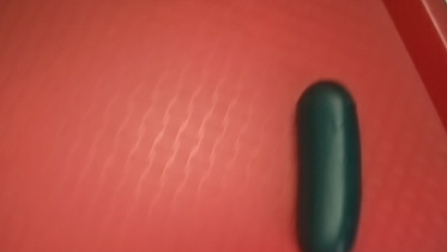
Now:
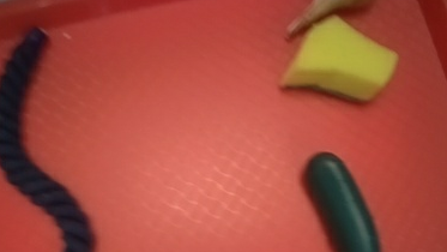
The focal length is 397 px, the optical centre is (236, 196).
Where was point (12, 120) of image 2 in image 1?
out of view
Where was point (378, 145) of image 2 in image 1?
[251, 30]
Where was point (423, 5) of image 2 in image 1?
out of view
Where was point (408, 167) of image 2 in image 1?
[300, 52]
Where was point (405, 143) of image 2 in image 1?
[291, 19]
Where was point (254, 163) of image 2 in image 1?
[79, 89]
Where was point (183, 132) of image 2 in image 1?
out of view
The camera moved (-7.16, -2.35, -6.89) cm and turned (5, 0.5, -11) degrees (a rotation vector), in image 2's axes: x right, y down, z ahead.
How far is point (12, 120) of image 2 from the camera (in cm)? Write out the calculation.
Match in image 1: out of view, so can't triangulate
Depth by eye ≈ 22.9 cm
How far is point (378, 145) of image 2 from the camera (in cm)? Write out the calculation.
Match in image 1: (251, 30)
Lens distortion: small
Without the rotation = (251, 30) rotated by (-5, -0.5, 11) degrees = (274, 75)
Shift in x = 274 − 378 = -104 px
Pixels from centre = 274 − 236 = 38 px
Depth = (focal length × move right − pixels from centre × move ahead) / shift = (397 × (-7.16) − 38 × (-6.89)) / (-104) = (-2842.52 − (-261.82)) / (-104) = -2580.7 / (-104) = 24.8 cm
